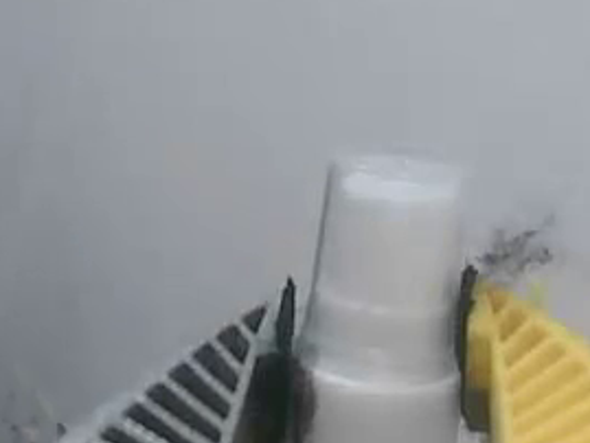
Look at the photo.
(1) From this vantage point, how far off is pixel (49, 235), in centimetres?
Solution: Depth: 169.9 cm.
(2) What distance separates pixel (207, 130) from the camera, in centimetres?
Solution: Its depth is about 133.0 cm.
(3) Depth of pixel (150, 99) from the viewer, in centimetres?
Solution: 145.6 cm or so.
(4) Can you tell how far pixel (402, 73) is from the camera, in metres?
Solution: That's 1.017 m.
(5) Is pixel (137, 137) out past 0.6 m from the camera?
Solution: Yes.
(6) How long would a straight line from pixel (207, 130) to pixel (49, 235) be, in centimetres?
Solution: The distance is about 48.5 cm.
